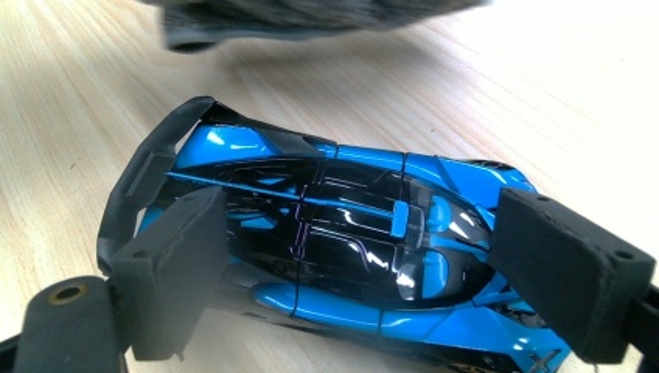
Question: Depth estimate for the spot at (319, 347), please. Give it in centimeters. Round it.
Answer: 11

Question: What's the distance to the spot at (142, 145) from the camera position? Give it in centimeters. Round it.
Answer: 11

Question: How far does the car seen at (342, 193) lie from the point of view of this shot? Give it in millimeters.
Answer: 100

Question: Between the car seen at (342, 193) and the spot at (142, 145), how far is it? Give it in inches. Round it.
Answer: 3

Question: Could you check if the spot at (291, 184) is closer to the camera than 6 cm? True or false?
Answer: false

